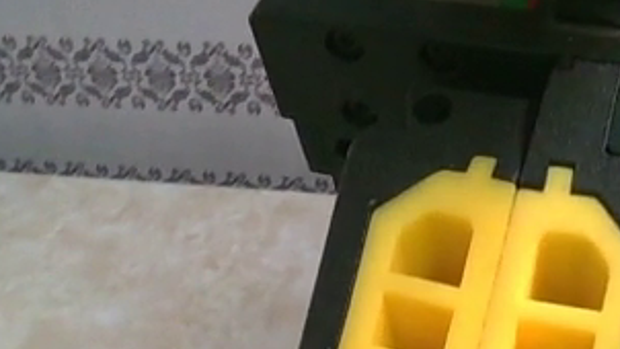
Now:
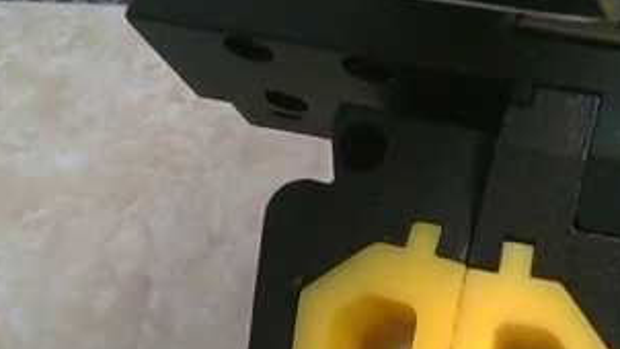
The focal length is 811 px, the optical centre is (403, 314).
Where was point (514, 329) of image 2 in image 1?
moved
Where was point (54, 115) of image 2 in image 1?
[99, 276]
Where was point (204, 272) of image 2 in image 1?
out of view
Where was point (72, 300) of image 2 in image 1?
out of view
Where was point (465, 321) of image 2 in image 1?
moved
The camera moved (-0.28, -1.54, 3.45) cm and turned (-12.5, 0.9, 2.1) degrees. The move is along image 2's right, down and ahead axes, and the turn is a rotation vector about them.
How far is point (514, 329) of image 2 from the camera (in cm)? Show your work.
Same point in image 1: it moved, so can't triangulate
Depth by eye ≈ 9.6 cm
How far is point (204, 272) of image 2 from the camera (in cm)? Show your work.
Same point in image 1: out of view, so can't triangulate
Depth by eye ≈ 48.5 cm
